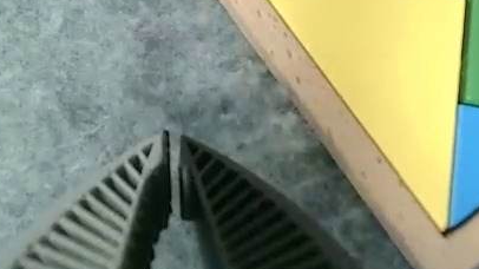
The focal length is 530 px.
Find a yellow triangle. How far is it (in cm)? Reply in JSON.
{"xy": [384, 38], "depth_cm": 15.5}
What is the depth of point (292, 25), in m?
0.156
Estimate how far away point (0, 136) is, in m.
0.157
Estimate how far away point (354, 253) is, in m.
0.148
